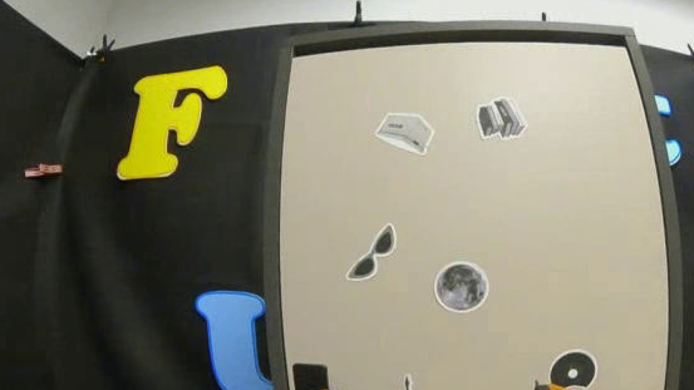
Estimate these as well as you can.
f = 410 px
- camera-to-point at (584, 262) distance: 30.2 cm.
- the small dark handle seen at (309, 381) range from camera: 33.3 cm.
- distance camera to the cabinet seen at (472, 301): 31.9 cm.
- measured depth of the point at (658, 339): 26.2 cm.
